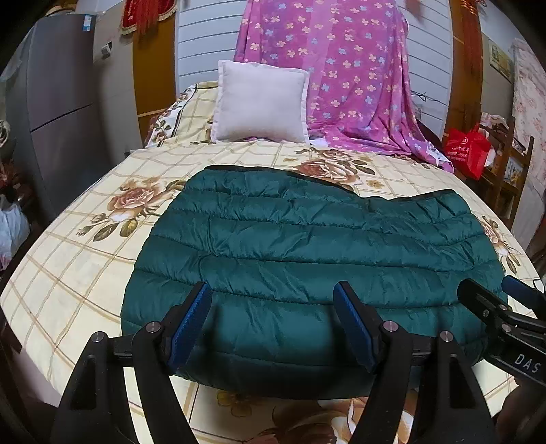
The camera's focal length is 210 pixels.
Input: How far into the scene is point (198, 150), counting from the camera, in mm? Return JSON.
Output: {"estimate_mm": 678}
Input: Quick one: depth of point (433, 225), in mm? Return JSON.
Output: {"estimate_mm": 226}
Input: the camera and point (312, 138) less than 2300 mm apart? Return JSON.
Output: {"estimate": true}
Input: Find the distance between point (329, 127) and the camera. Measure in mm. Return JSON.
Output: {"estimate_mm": 970}
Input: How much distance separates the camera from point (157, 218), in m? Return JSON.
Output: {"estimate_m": 0.367}
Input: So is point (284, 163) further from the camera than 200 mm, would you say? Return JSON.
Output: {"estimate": true}
